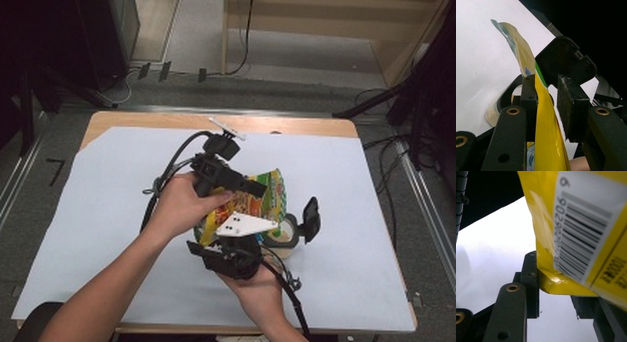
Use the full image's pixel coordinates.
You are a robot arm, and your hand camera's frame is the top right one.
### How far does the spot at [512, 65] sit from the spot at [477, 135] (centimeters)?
15.5

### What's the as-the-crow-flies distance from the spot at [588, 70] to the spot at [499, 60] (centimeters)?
18.4

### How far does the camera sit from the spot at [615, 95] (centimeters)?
151.1

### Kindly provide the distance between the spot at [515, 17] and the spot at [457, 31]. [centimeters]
15.2

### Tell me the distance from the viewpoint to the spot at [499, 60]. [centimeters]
31.3

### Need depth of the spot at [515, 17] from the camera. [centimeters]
38.1

